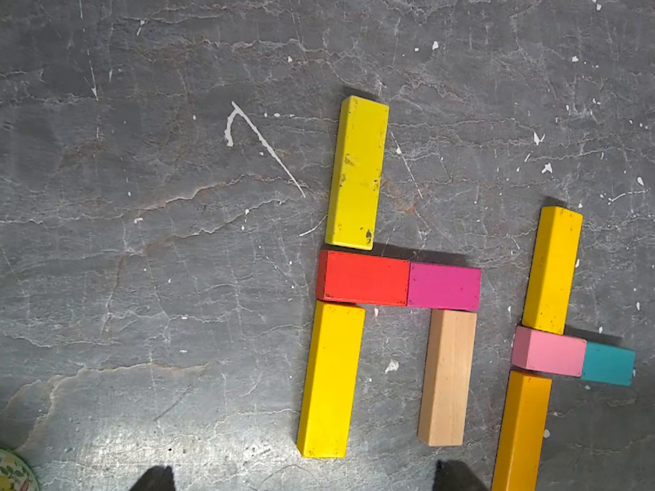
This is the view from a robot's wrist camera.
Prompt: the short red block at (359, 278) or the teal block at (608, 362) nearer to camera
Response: The short red block.

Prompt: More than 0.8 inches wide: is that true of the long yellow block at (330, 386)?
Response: Yes.

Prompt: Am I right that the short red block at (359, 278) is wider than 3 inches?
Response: No.

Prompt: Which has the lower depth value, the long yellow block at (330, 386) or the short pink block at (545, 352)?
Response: The long yellow block.

